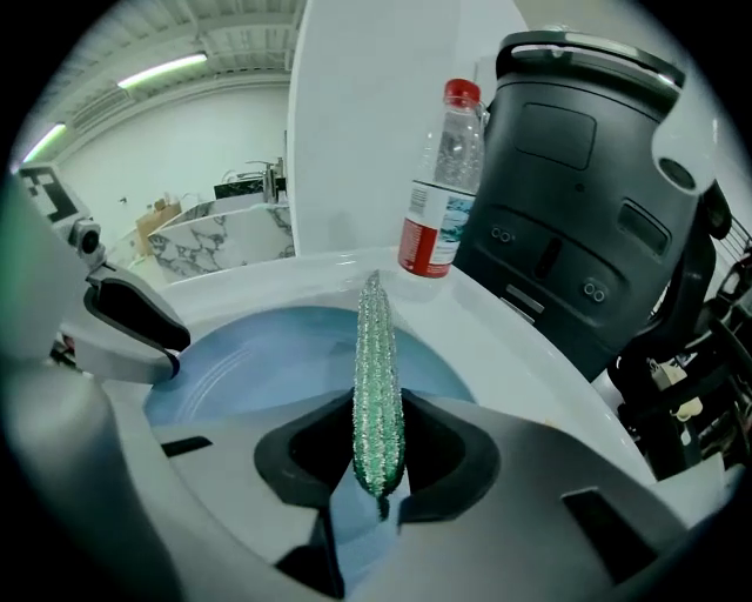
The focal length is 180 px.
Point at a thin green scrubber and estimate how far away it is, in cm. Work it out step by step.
Pixel: (380, 378)
Endpoints: (354, 386), (400, 386)
Size in the image = 400 - 354 = 46 px
True size ≈ 2.2 cm
Depth = focal length × true size / size in the image = 180 × 2.2 / 46 = 8.6 cm
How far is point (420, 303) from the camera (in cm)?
20.9
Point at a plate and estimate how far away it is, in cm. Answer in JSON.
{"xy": [272, 352], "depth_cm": 14.5}
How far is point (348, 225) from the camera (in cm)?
27.9
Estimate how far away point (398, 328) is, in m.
0.179
